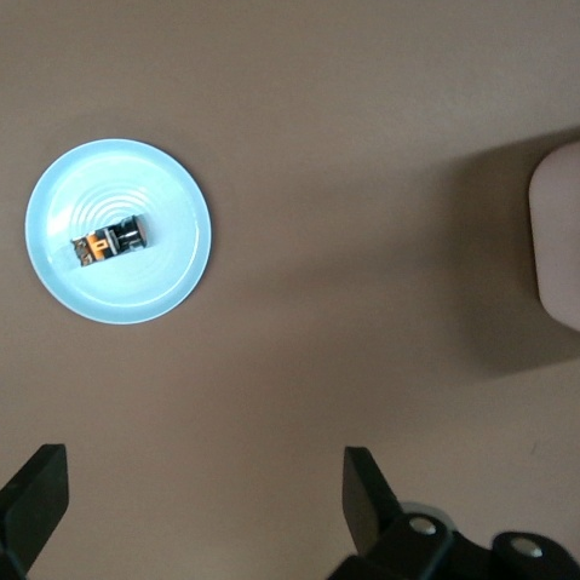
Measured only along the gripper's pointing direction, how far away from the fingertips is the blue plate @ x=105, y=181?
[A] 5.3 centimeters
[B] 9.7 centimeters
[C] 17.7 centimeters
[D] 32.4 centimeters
[D] 32.4 centimeters
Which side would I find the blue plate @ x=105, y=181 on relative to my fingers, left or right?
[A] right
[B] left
[B] left
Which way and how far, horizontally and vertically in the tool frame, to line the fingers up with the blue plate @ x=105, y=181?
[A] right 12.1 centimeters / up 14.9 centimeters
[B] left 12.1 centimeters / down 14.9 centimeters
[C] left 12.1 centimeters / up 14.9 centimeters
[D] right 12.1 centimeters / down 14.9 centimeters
[C] left 12.1 centimeters / up 14.9 centimeters
